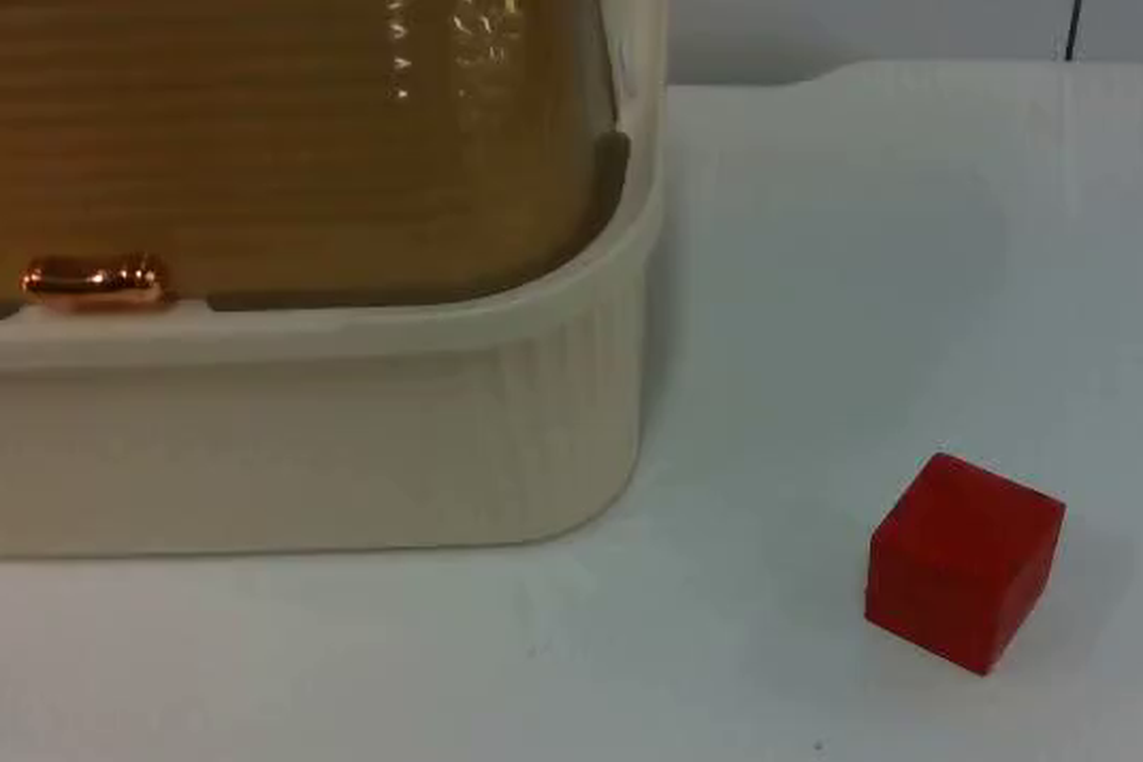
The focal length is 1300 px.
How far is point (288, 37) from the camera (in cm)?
39.6
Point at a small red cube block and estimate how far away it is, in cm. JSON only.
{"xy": [967, 564], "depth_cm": 43.4}
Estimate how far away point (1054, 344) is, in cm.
57.4
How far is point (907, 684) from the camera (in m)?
0.461
